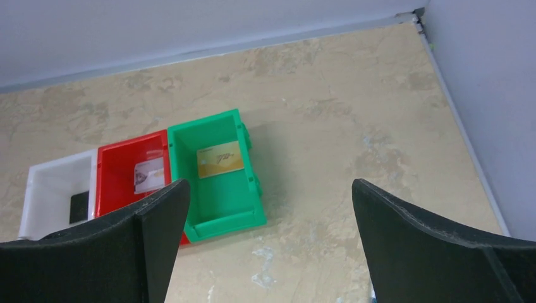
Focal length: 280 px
the green tray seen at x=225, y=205 distance from fingertips:
12.7 in
